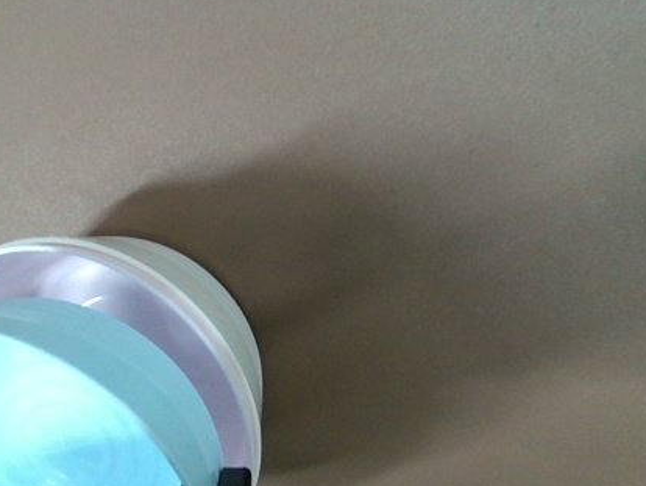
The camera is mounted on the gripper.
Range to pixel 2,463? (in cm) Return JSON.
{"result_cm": 17.3}
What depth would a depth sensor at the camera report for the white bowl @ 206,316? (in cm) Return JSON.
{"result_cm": 18.4}
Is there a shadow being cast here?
Yes, there is.
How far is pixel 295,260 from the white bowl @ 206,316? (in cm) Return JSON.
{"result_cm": 3.4}
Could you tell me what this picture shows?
A light blue round container sits inside a white bowl with a pale purple interior, on a plain brown surface.
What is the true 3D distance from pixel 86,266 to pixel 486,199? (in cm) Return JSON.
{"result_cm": 13.1}
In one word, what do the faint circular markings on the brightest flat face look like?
Rings
